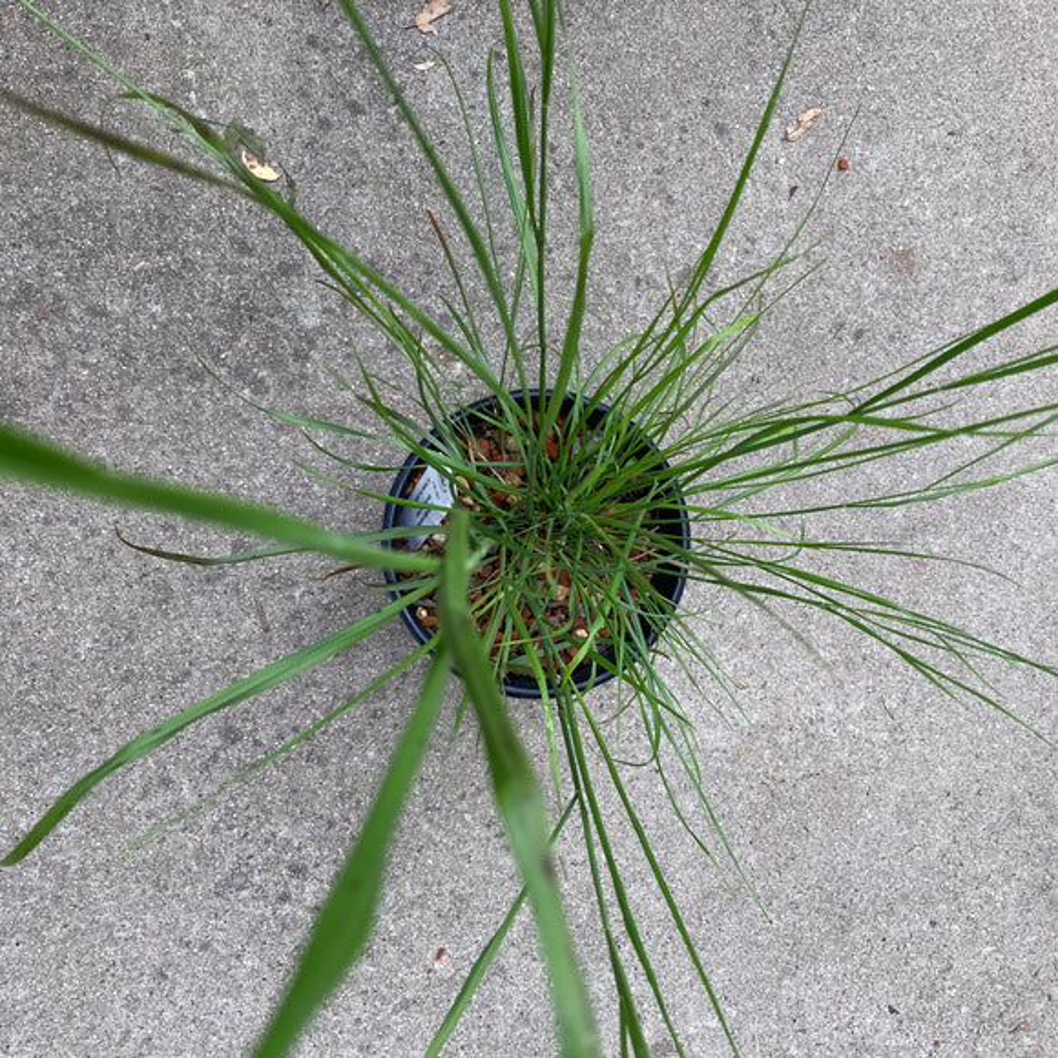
Prompt: Before I do anything, I need to know how wide the black plastic nursery pot at [442, 497] is.
Response: about 16.6cm

Prompt: How far does the black plastic nursery pot at [442, 497] lie from the point of view of this shot?
Response: about 79.5cm

Prompt: The green grass blade at [517, 799] width?
Response: about 1.1cm

